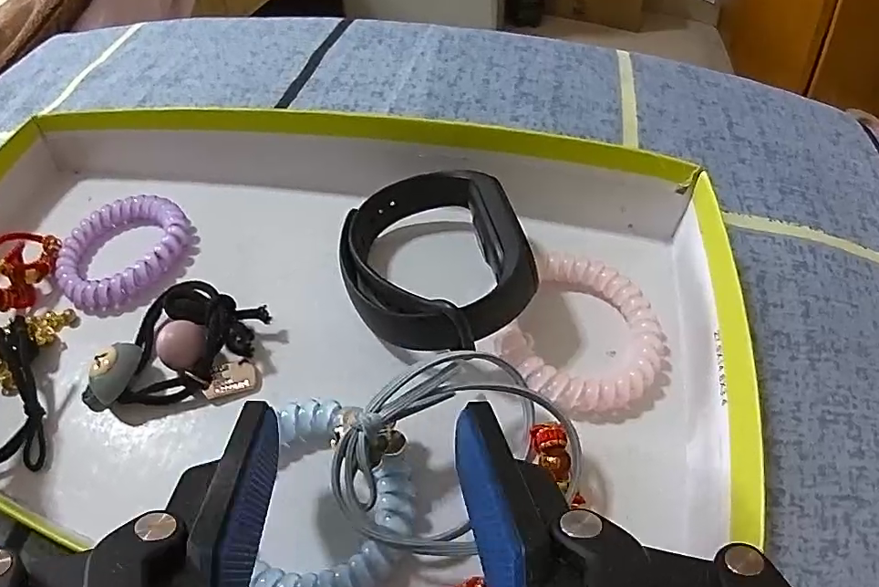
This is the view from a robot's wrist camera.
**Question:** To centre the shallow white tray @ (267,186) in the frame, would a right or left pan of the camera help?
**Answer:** left

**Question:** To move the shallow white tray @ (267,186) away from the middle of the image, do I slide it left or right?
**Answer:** left

